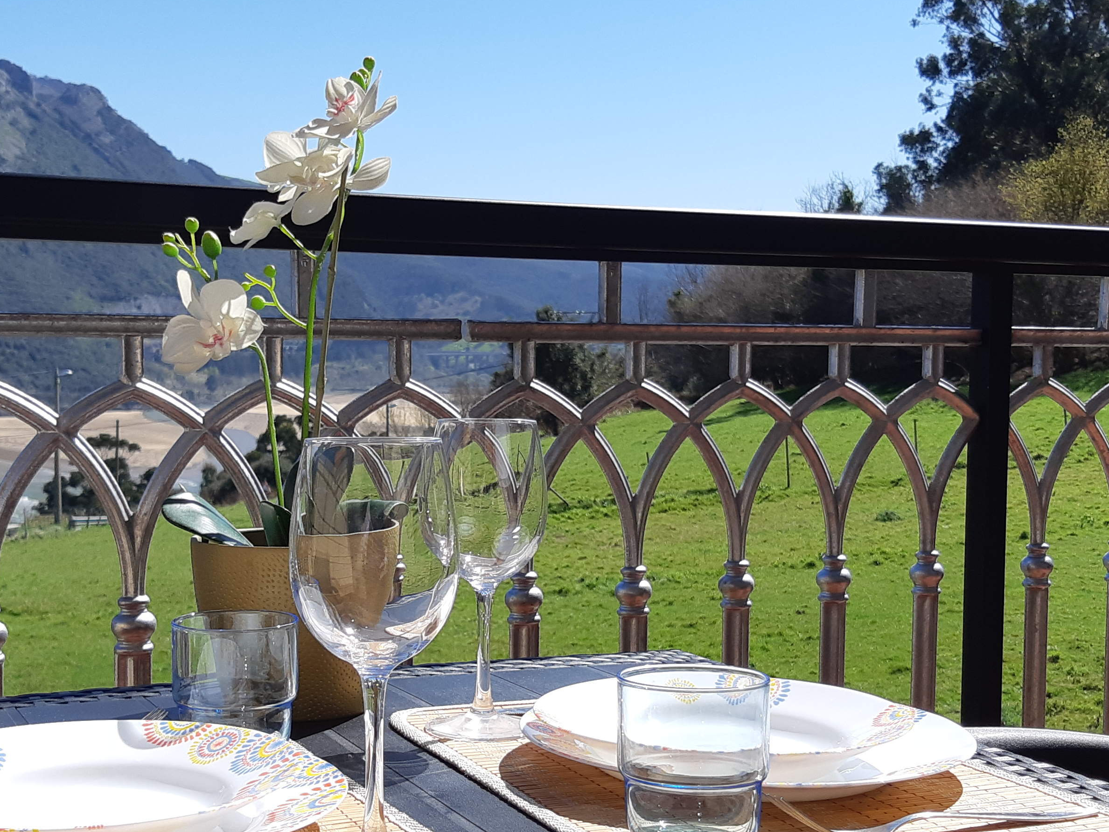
Quick one: depth of the silver fork near column 903, row 820 in cm? A rough figure will do. Just the number. Answer: 83
In terms of distance from the camera, by what margin does point column 218, row 566 exceed point column 352, row 605 in cm? A rough figure will do. Just the number. Answer: 26
Under 60 centimeters from the camera, the drinking glass near column 373, row 610? Return a boolean. Answer: False
So how far away from us is the clear tumbler near column 692, row 756 in this picture in cm? A rough figure will do. Just the number. Answer: 77
the depth at point column 884, row 778 in cm? A rough figure will do. Just the number. Answer: 85
What's the distance from my viewpoint to point column 359, row 482 in cm? A rough figure will do. Just the number. Answer: 82
